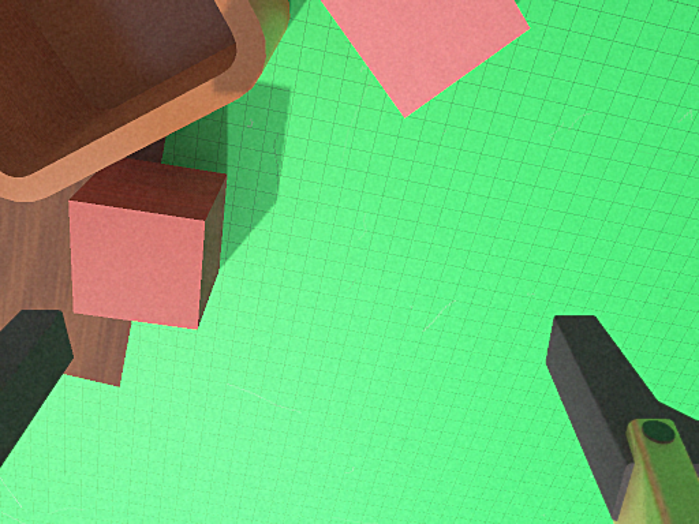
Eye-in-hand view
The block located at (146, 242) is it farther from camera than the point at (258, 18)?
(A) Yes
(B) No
A
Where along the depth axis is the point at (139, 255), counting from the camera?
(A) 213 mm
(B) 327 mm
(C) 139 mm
A
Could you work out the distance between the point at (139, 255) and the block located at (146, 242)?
6 mm
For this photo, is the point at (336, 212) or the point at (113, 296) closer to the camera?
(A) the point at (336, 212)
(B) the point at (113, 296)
B
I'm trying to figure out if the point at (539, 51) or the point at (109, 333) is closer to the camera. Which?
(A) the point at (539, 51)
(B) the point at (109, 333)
A
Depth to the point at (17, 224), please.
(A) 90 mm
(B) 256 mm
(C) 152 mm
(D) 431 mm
B
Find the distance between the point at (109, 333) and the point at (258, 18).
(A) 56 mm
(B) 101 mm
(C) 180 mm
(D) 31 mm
C
